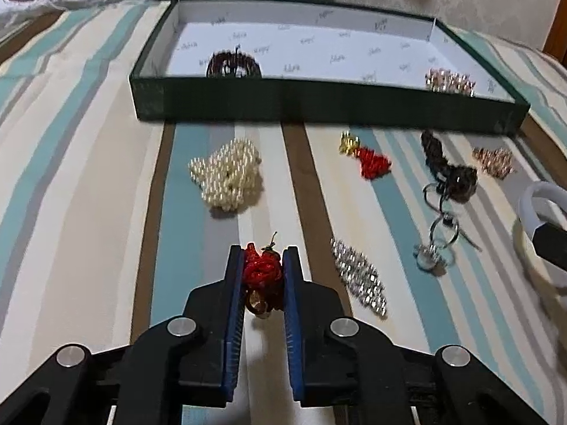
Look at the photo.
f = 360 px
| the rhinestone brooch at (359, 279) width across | 17 millimeters. |
